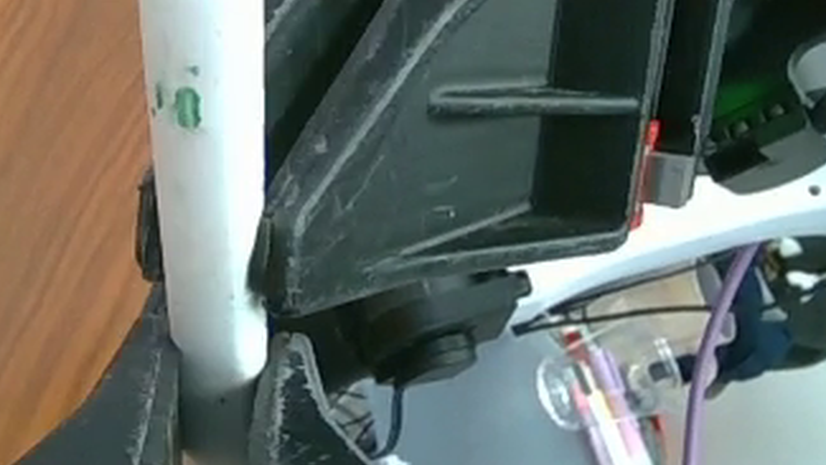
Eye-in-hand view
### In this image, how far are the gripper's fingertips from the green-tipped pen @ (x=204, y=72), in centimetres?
About 6.3 centimetres.

